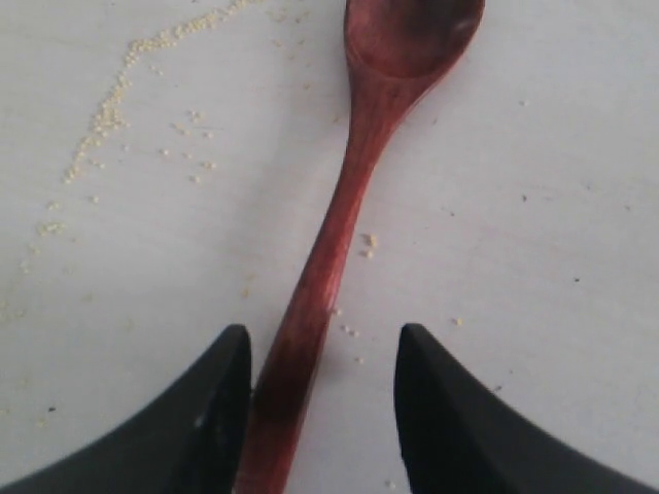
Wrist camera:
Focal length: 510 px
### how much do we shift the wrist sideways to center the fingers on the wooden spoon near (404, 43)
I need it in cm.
Right: 2.5 cm

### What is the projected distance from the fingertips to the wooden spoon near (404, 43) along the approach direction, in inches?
2.6 in

